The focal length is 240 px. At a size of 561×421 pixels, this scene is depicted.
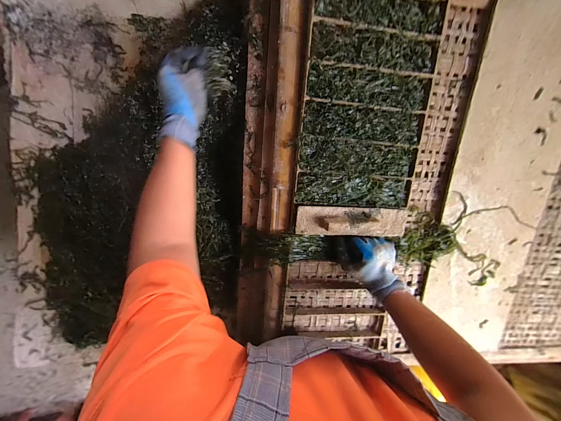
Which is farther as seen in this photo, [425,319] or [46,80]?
[46,80]

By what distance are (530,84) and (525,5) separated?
0.131m

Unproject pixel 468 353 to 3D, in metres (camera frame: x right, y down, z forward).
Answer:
(0.252, 0.193, 0.328)

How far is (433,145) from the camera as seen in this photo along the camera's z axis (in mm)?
485

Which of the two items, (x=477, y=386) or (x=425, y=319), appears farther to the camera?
(x=425, y=319)

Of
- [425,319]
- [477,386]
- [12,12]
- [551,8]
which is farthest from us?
[12,12]

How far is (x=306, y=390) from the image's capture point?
0.236 metres

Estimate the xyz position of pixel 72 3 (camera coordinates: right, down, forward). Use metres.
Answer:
(-0.436, -0.433, 0.511)

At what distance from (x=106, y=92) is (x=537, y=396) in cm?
205.8

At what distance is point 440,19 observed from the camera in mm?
407

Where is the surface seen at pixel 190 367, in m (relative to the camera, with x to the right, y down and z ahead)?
(-0.072, 0.125, 0.195)

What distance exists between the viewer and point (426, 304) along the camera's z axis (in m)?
0.569

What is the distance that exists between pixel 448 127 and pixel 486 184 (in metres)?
0.153

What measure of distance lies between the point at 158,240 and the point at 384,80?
438mm

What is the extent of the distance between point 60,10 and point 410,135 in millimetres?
761

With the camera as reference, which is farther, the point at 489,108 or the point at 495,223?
the point at 495,223

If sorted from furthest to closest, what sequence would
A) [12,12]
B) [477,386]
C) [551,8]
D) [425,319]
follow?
[12,12], [551,8], [425,319], [477,386]

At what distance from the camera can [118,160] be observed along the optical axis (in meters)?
0.468

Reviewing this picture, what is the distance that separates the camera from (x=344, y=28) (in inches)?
15.44

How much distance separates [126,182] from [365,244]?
455mm

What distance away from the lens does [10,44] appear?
1.657ft

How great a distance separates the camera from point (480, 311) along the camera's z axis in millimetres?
591

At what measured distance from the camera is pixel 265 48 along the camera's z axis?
0.440 meters
